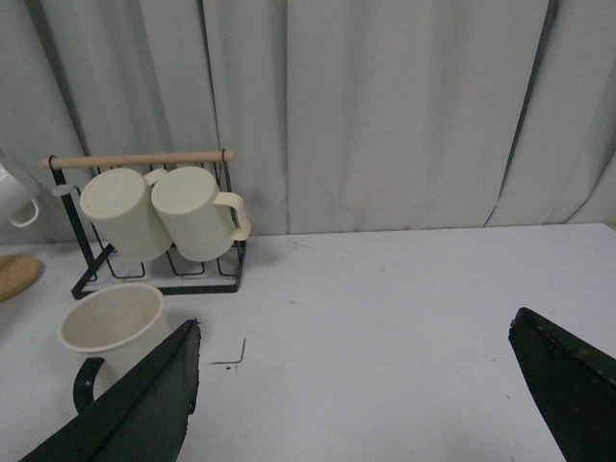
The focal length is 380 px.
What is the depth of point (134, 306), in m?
0.411
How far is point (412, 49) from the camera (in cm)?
47.7
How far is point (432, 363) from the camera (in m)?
0.415
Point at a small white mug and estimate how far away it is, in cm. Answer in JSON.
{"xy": [118, 322], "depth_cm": 41.6}
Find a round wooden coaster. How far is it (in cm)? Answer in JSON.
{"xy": [20, 269], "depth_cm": 57.0}
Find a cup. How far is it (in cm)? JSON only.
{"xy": [191, 206], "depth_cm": 42.6}
